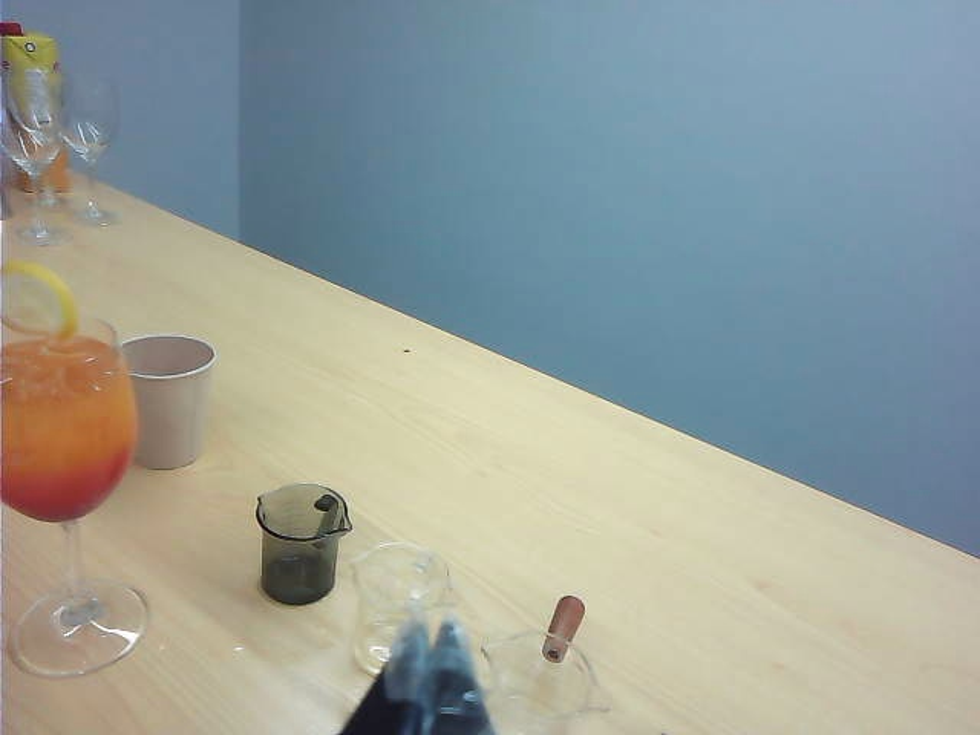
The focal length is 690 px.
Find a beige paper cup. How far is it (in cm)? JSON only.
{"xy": [170, 398], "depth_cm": 54.1}
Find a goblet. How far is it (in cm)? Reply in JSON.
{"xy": [62, 431], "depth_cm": 33.7}
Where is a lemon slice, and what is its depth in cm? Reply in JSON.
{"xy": [34, 299], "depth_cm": 35.6}
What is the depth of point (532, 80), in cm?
166.9
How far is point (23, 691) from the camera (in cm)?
39.0
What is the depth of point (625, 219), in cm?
168.8
